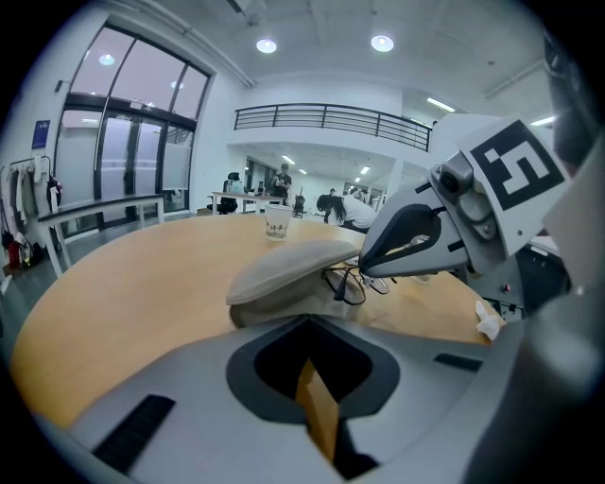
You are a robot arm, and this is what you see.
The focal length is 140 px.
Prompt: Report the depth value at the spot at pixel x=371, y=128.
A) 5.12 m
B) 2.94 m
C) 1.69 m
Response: B

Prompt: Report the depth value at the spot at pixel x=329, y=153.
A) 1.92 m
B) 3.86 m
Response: B

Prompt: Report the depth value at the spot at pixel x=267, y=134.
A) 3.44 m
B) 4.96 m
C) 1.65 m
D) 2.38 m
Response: A

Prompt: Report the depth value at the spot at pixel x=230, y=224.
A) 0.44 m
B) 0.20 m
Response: A

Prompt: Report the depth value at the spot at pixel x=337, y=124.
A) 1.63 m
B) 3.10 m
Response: B

